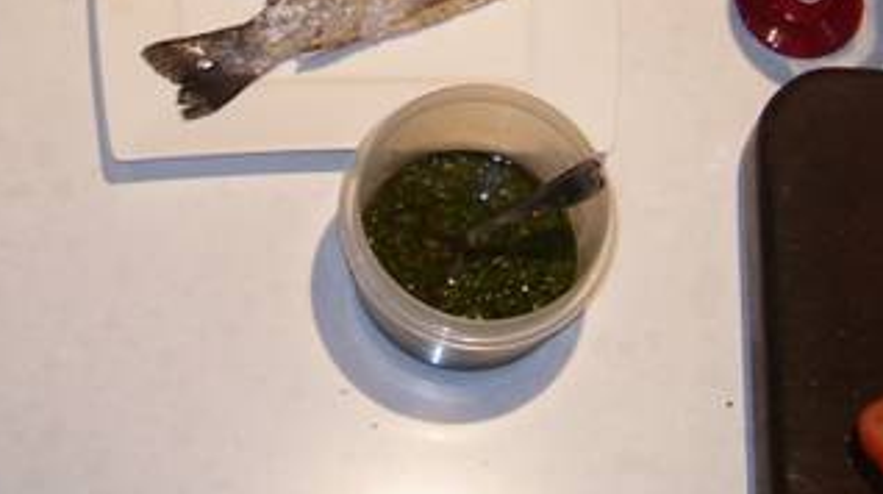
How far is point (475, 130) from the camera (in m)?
1.068
